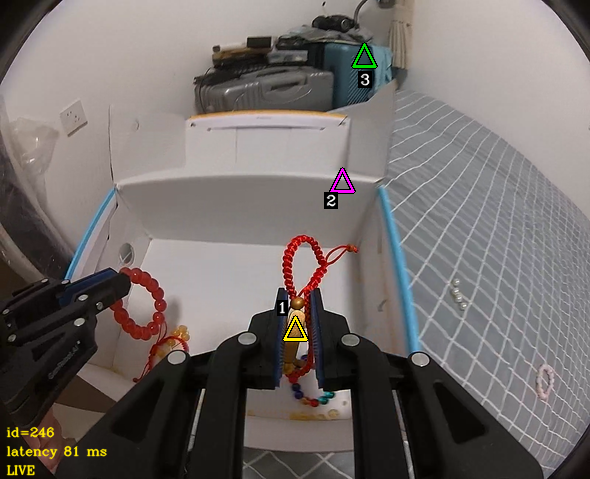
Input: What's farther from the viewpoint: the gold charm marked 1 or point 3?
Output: point 3
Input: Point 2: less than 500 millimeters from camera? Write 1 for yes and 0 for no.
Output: 1
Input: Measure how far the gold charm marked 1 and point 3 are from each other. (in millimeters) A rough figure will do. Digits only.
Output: 976
